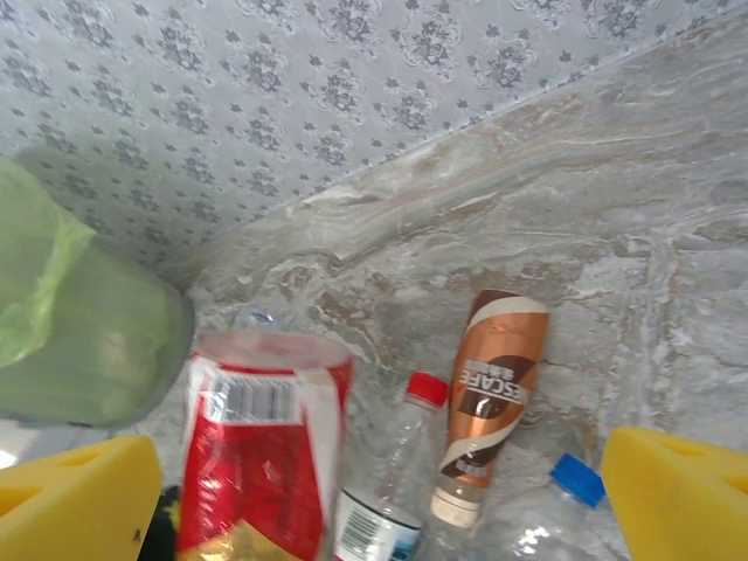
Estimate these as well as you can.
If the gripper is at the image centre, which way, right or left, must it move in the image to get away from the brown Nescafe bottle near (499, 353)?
left
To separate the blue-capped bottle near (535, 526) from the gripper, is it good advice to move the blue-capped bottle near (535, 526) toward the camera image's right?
yes
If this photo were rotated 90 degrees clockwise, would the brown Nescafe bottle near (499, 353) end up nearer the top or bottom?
bottom
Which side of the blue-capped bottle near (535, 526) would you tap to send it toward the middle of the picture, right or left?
right
